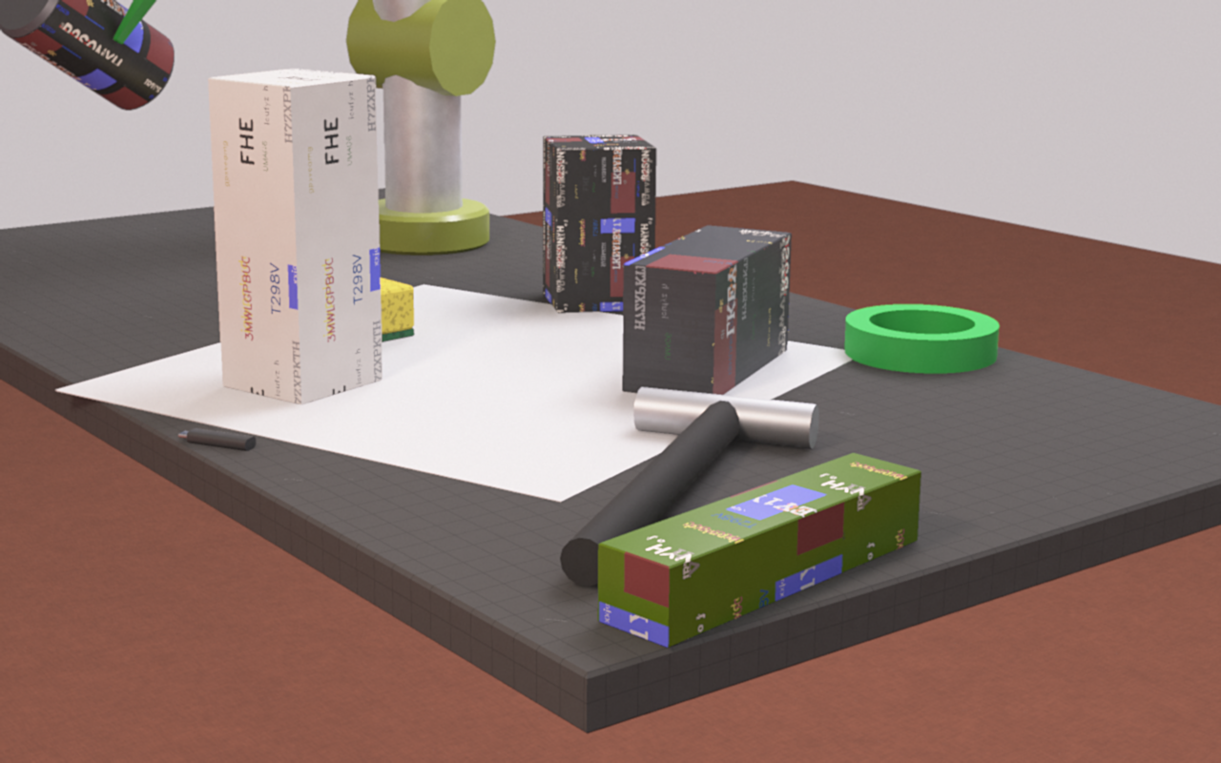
which farther the plug located at column 219, row 439 vs the point at column 550, row 280 = point at column 550, row 280
true distance the plug located at column 219, row 439 to the box located at column 297, row 232 (cm) = 15
Euclidean the point at column 325, row 161–the point at column 1145, row 663 (cm) = 214
the box located at column 297, row 232 range from camera (cm) = 117
how much farther the point at column 1145, row 663 is than the point at column 124, row 410 (cm) = 178
farther from lens, the point at column 1189, row 325 or the point at column 325, row 161 = point at column 1189, row 325
distance from camera to the point at column 374, row 479 (cm) = 106
